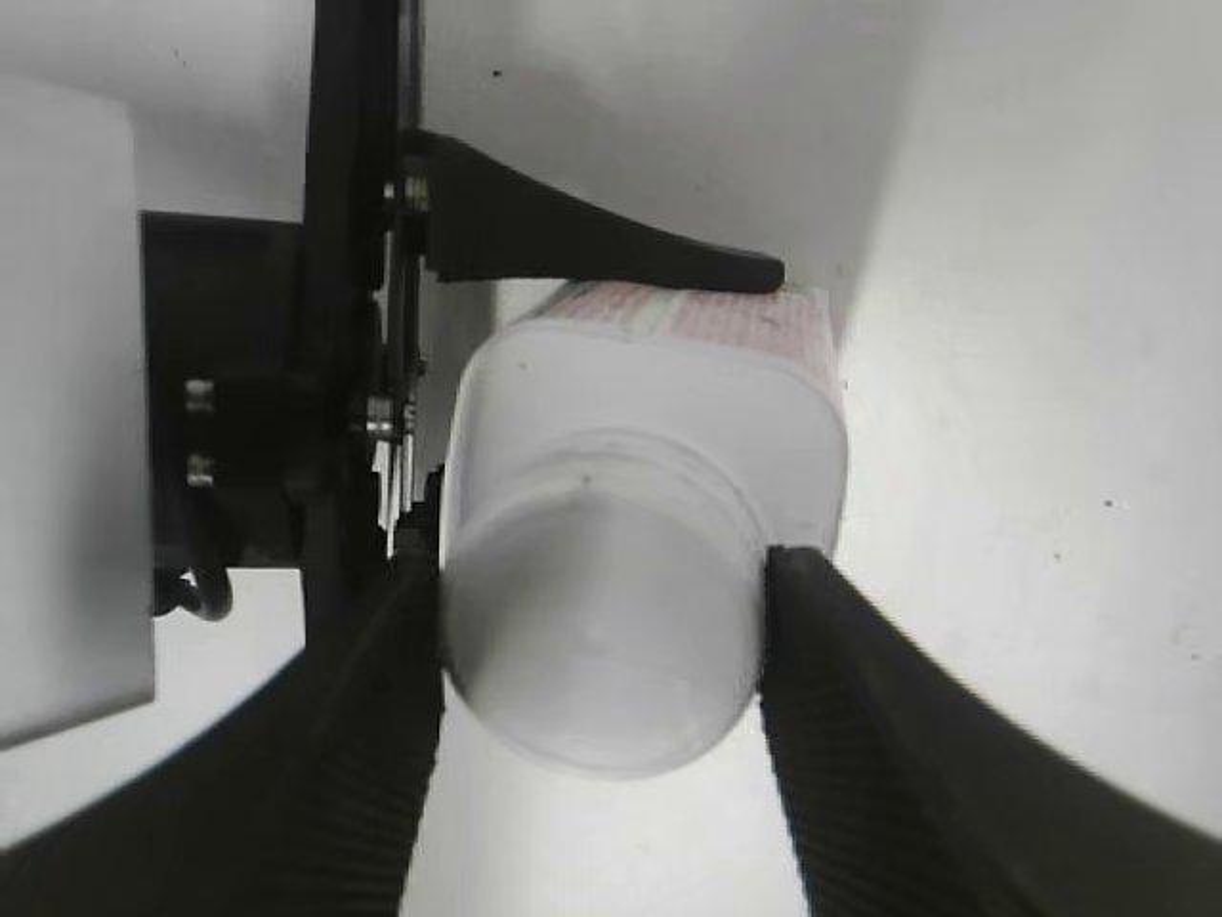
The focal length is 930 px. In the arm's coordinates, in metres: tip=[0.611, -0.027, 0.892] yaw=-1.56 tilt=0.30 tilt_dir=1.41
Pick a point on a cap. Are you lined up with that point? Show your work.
Cap: at (602, 640)
Where the gripper would land: (607, 619)
Offset right in the image ≈ 0.004 m
Offset up in the image ≈ 0.007 m, ignoring height (the point only appears below the landing spot because of the viewpoint)
Image right, in the arm's axes = (cos(yaw), sin(yaw)) = (cos(-1.56), sin(-1.56)) = (0.011, -1.000)
Image up, in the arm's axes = (-sin(yaw), cos(yaw)) = (1.000, 0.011)
Move = offset right × image right + offset up × image up = 0.004 × (0.011, -1.000) + 0.007 × (1.000, 0.011) = (0.007, -0.004) m
New position = tip + move = (0.611, -0.027) + (0.007, -0.004) = (0.618, -0.031) m
Length of the move = √(0.007² + (-0.004)²) = 0.008 m
Lined up (within 0.02 m)? 0.008 < 0.02, so yes
